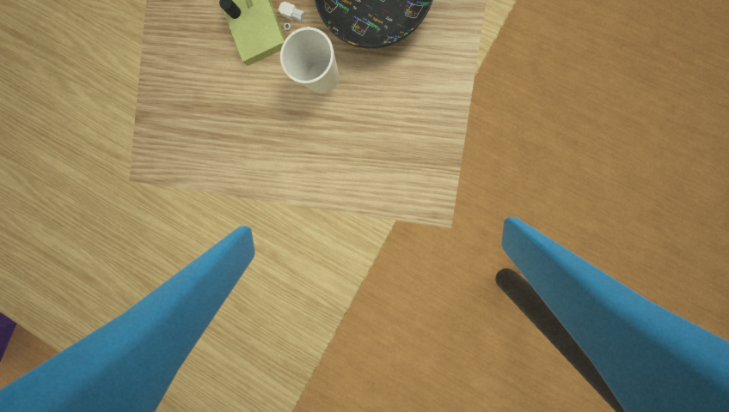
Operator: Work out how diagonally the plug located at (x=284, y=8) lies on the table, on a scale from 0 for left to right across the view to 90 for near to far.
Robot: 25 deg
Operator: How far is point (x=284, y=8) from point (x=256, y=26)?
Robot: 5.0 centimeters
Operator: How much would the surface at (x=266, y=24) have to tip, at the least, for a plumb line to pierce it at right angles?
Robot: 0 deg
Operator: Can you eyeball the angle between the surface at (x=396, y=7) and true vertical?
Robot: 90 deg
